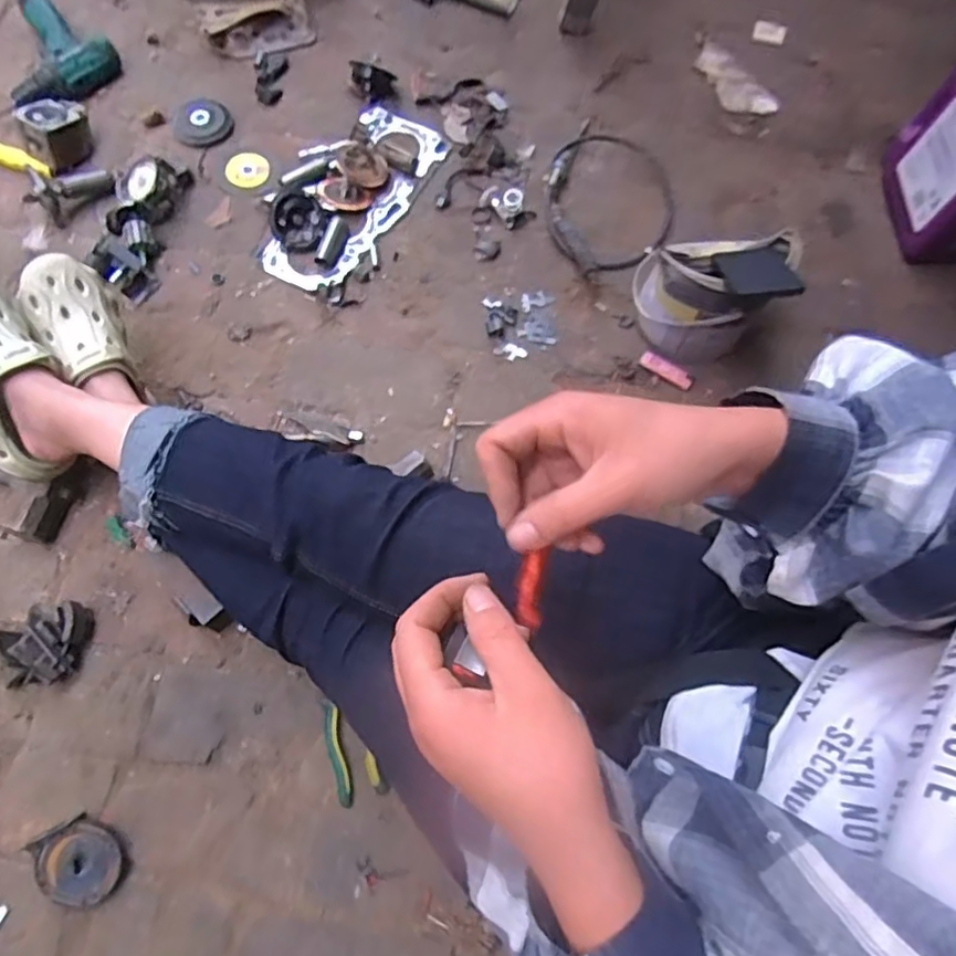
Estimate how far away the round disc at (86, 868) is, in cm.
71.4
